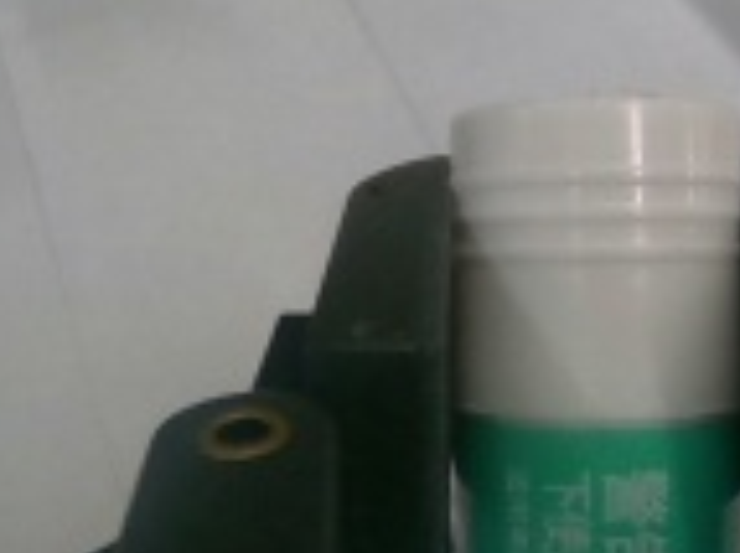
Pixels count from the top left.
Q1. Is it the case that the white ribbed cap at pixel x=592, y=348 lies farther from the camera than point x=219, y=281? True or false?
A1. false

